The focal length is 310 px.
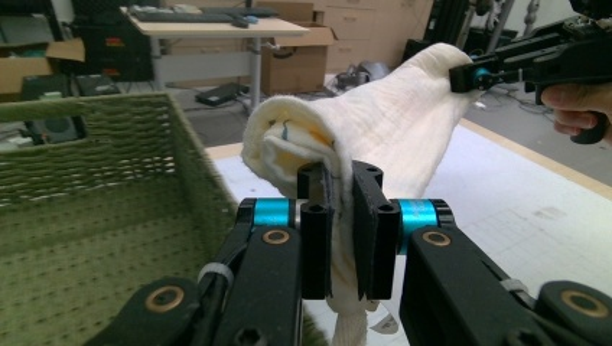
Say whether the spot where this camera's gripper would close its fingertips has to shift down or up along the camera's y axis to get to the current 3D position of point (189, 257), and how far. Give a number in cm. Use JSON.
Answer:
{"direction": "down", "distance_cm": 7.6}

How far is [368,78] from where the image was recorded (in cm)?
259.8

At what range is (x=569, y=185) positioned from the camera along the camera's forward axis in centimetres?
52.6

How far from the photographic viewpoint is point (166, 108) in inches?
14.59

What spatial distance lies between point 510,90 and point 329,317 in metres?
3.948

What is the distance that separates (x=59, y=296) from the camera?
26.2 cm

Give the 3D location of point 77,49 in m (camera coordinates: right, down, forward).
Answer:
(-1.572, -0.848, 2.132)

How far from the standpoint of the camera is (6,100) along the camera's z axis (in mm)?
1917

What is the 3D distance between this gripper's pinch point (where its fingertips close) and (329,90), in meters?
2.709

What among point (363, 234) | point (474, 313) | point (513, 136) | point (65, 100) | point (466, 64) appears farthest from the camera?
point (513, 136)

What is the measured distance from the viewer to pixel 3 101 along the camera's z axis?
1.913 metres

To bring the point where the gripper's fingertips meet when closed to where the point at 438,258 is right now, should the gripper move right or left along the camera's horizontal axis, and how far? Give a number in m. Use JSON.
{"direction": "right", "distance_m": 0.017}

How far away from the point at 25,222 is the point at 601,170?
2856 millimetres

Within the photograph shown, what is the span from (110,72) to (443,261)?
2907mm

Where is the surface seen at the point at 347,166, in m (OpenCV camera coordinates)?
(0.013, -0.002, 0.098)

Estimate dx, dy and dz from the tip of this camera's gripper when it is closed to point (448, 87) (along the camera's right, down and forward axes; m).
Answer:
(0.121, -0.087, 0.174)

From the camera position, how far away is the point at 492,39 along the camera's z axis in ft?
10.561

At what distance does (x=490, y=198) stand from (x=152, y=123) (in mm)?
479

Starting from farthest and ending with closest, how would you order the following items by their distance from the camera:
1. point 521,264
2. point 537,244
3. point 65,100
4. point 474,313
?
point 537,244 → point 521,264 → point 65,100 → point 474,313

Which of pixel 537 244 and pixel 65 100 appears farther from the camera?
pixel 537 244

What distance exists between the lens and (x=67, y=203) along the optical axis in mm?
352

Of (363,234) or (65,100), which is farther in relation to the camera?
(65,100)

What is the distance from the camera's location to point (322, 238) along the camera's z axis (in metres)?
0.076

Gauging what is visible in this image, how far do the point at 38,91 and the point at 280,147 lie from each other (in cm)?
169.5

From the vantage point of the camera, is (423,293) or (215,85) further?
(215,85)

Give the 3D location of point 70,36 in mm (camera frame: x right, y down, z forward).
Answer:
(-1734, -1002, 2280)

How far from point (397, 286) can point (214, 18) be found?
1.585 metres
